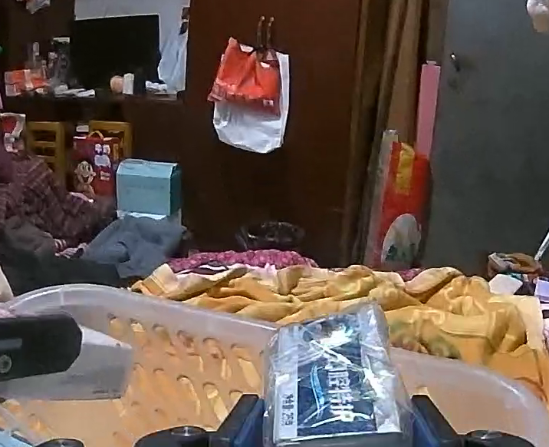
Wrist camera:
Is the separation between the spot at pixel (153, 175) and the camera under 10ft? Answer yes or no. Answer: yes
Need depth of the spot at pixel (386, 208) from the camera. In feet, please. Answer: 8.2ft
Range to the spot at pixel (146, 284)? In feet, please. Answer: 4.2ft
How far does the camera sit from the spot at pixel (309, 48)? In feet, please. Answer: 7.6ft
